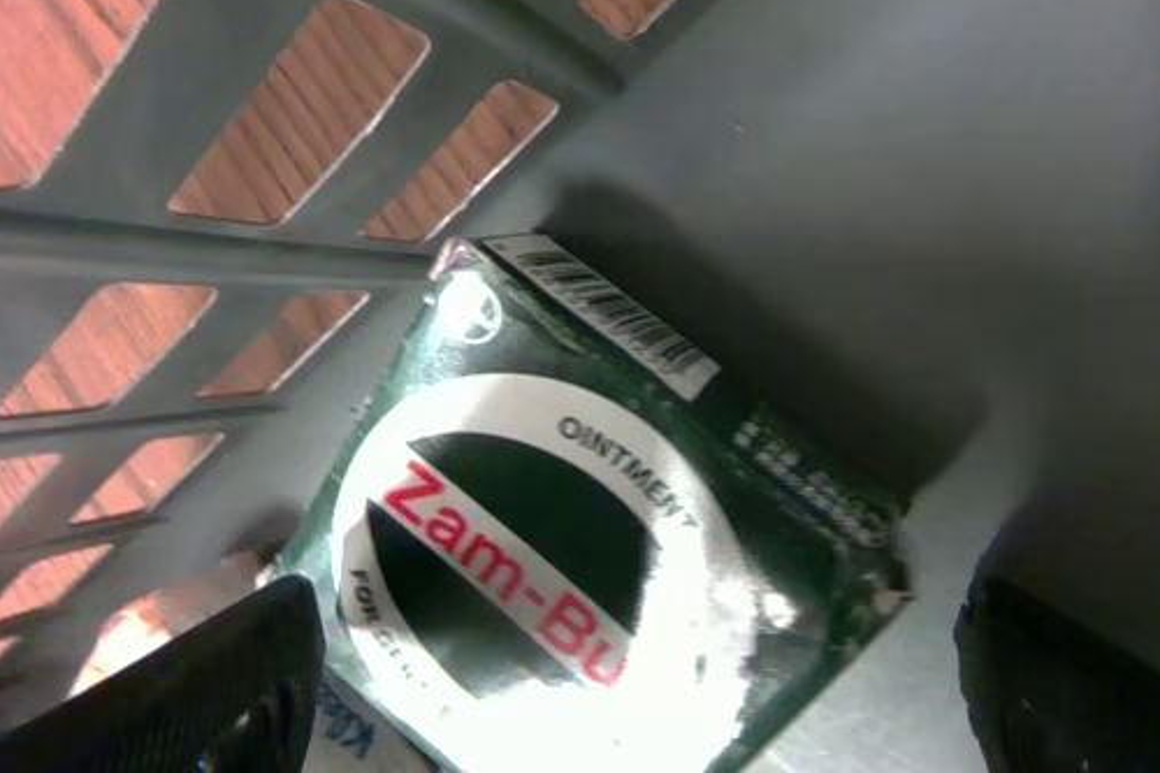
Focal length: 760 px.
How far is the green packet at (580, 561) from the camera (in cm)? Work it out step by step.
True size ≈ 6.2 cm
Edge pixels: (369, 411), (795, 713)
Size in the image = sqrt((795 - 369)^2 + (713 - 411)^2) = 522 px
Depth = focal length * true size / size in the image = 760 * 6.2 / 522 = 9.0 cm
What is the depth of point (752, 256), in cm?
9.8
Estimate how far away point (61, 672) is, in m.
0.153
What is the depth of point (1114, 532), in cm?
8.9
